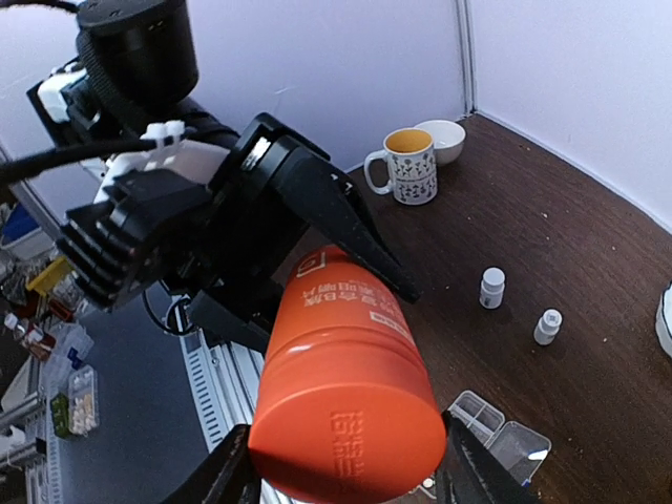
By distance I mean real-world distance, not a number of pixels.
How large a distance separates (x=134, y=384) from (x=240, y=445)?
22.50 inches

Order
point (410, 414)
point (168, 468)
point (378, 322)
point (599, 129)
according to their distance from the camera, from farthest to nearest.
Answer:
1. point (599, 129)
2. point (168, 468)
3. point (378, 322)
4. point (410, 414)

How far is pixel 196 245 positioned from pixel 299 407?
4.10 inches

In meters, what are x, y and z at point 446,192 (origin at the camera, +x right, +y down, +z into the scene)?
(0.201, -0.107, 0.653)

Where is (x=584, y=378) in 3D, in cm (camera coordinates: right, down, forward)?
(31.4, 16.7, 36.5)

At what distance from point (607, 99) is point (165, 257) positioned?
736 millimetres

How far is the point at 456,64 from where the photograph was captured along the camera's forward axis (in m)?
0.793

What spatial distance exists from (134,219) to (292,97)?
658 millimetres

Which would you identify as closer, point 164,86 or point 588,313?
point 164,86

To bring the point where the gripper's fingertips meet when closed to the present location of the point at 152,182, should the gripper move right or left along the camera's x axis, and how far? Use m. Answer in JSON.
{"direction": "left", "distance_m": 0.056}

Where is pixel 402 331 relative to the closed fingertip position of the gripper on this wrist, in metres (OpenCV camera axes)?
(0.017, -0.030, 0.013)

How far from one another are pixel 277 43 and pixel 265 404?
2.206 feet

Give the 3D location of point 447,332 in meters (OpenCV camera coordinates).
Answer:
(0.147, 0.114, 0.467)

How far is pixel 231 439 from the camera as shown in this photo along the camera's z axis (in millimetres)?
79

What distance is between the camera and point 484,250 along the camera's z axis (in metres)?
0.544

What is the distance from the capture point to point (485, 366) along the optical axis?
41.9 centimetres

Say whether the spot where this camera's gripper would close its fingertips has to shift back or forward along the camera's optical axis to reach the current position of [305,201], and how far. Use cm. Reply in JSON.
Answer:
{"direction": "forward", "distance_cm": 4.8}

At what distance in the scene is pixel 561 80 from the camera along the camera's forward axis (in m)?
0.576

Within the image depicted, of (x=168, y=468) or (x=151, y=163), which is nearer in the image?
(x=151, y=163)

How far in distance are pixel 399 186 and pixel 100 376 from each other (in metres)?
0.663

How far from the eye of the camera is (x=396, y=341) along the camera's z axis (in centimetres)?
9.5

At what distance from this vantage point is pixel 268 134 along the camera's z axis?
0.146 meters

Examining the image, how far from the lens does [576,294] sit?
446 mm

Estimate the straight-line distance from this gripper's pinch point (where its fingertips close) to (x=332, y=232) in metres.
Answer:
0.079

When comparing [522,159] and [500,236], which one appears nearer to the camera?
[500,236]

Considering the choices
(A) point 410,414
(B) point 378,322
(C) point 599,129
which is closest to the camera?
(A) point 410,414

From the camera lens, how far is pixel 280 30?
57.5 cm
